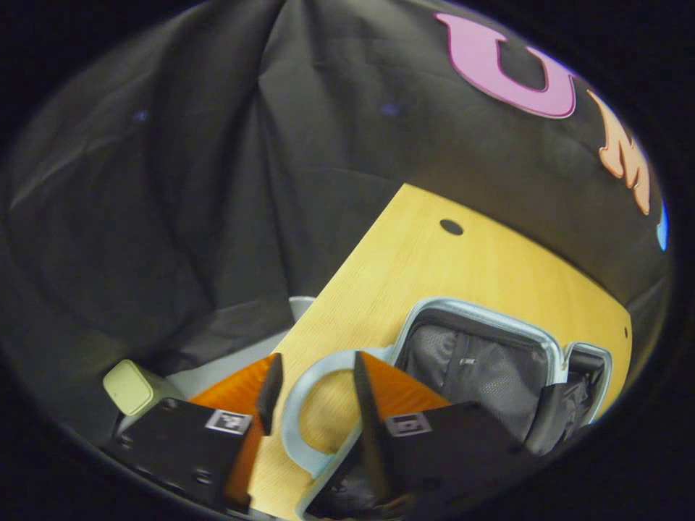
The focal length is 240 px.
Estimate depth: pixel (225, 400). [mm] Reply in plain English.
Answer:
Approximately 71mm.
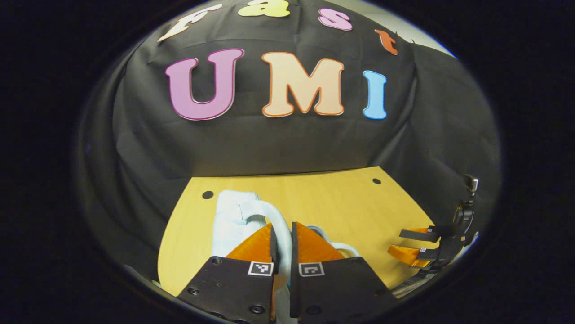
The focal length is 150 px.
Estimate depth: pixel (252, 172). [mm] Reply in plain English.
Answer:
Approximately 683mm.
